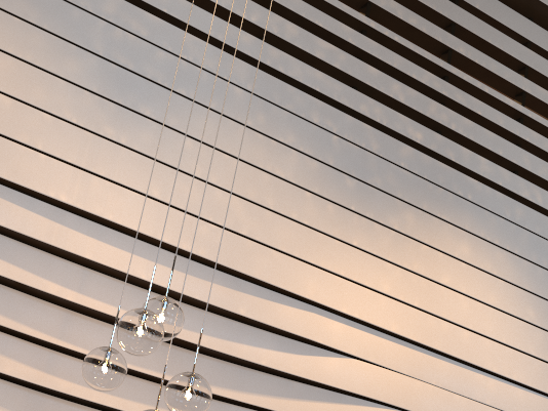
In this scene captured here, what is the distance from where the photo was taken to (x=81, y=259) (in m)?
3.88

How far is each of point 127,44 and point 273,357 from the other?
1.59 metres

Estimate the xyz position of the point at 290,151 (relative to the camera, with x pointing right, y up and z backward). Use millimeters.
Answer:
(79, 260, -4535)

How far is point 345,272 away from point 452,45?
169 centimetres

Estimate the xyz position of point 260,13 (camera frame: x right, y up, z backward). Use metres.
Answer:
(-0.08, 0.94, -4.67)

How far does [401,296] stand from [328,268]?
463 millimetres

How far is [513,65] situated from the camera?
5816 mm

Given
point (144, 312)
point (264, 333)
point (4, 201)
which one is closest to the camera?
point (144, 312)

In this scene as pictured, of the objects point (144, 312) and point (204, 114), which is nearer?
point (144, 312)

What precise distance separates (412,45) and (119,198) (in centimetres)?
209

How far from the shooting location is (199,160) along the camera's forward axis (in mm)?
4227

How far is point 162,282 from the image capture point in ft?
13.1

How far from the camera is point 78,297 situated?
3854 millimetres

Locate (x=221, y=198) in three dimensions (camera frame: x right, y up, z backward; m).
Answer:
(-0.25, 0.03, -4.23)

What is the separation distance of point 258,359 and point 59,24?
5.73 feet

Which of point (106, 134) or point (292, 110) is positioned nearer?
point (106, 134)

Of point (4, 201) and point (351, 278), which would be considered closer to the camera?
point (4, 201)

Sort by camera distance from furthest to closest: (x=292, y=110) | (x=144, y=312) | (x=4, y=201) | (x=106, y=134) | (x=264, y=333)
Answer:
(x=292, y=110), (x=264, y=333), (x=106, y=134), (x=4, y=201), (x=144, y=312)

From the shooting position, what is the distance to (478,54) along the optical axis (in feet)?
18.3

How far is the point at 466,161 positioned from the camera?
17.0 ft

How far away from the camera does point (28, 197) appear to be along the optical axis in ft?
12.4

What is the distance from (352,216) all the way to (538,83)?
6.48 ft

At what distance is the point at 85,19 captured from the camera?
4107 millimetres
